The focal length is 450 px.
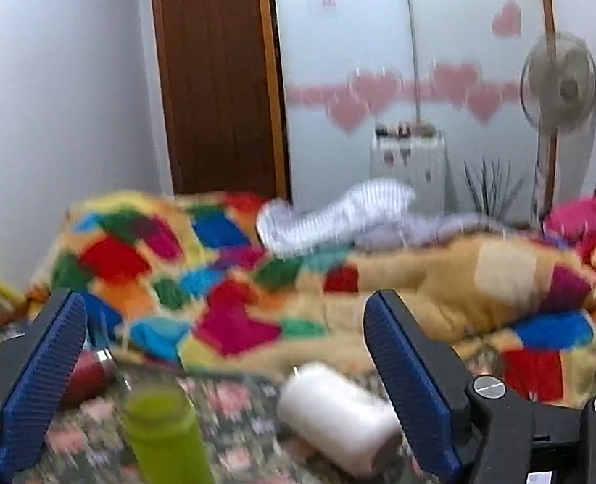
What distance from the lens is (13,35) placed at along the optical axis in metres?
1.53

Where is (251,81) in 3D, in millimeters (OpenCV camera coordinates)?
(-291, -1063, 2839)

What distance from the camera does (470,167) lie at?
2.24m

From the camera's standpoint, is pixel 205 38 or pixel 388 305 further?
pixel 205 38

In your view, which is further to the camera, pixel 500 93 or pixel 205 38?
pixel 205 38

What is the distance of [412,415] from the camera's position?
3.62 inches

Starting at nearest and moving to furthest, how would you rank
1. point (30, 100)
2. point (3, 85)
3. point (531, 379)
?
point (531, 379) → point (3, 85) → point (30, 100)

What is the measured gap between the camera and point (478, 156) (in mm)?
2215

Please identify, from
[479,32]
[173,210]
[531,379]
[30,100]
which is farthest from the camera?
[479,32]

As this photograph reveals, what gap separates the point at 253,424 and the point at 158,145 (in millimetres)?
2894

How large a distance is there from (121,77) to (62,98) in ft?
2.24

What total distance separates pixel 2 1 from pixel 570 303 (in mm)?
2242

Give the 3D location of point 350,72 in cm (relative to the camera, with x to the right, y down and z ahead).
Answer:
(29.0, -85.5, 218.4)

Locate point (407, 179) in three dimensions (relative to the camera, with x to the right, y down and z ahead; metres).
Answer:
(0.501, -0.273, 1.993)

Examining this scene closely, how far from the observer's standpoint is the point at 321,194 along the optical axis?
2443 mm

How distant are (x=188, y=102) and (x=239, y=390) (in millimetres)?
2730

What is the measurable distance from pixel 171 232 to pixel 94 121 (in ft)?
4.91

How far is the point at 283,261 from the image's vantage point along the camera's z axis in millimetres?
1092

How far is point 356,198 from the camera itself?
127.9 centimetres

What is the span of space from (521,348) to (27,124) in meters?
2.03

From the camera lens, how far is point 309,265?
104.9 cm

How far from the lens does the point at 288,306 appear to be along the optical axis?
37.39 inches

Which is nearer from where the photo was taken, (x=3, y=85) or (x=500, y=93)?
(x=3, y=85)
